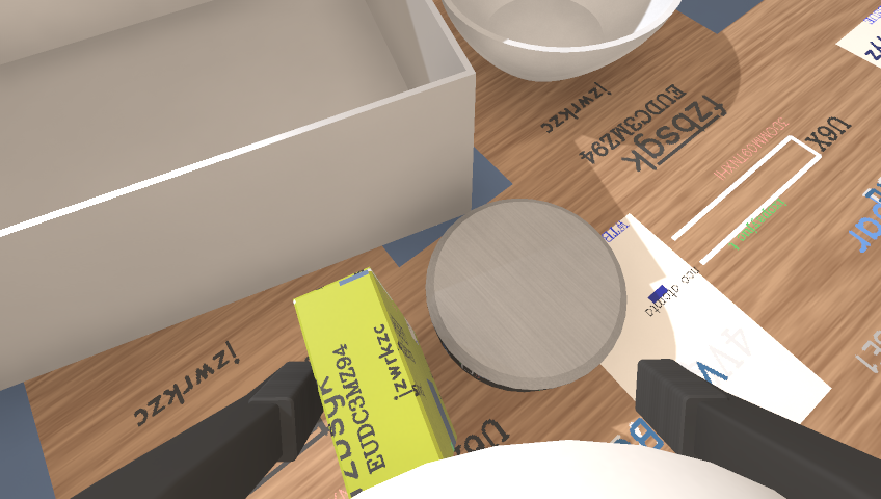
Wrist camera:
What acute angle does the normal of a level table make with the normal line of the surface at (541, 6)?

0 deg

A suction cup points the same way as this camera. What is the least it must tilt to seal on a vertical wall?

67 deg

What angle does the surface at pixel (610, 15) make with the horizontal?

47 deg

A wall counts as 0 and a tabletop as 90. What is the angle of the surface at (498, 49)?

17 deg

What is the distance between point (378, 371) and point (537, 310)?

84 mm

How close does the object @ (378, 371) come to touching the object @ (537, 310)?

10 mm

